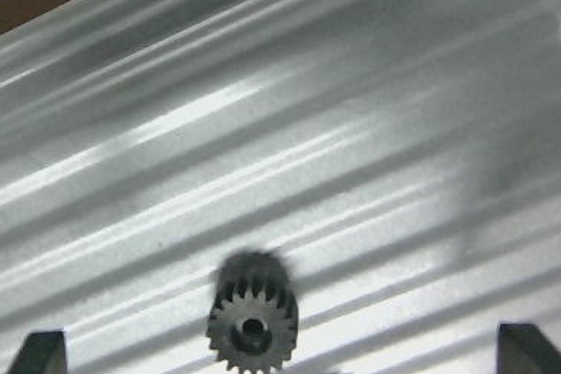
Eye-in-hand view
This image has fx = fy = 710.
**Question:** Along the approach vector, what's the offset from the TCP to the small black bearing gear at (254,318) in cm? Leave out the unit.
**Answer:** 0.7

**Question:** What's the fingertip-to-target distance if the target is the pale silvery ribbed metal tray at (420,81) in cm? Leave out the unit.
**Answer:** 6.8

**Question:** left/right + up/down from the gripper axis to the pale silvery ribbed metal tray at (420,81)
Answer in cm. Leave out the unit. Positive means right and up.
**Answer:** [+3.3, +5.9]

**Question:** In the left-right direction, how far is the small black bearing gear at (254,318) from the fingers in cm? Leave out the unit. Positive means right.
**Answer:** -0.5

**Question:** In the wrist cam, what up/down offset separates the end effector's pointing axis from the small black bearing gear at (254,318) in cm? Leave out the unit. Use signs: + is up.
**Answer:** +0.3

